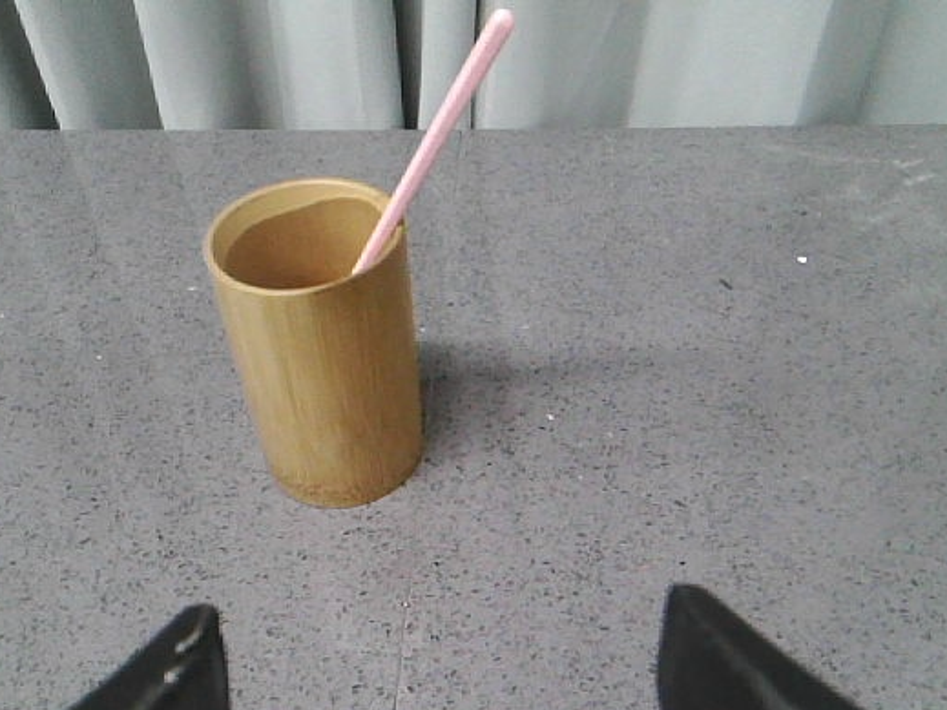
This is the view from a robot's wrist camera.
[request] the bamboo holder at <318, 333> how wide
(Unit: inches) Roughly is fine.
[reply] 3 inches
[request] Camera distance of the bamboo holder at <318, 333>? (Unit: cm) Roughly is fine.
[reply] 34 centimetres
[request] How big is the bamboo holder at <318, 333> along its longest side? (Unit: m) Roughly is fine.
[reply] 0.15 metres
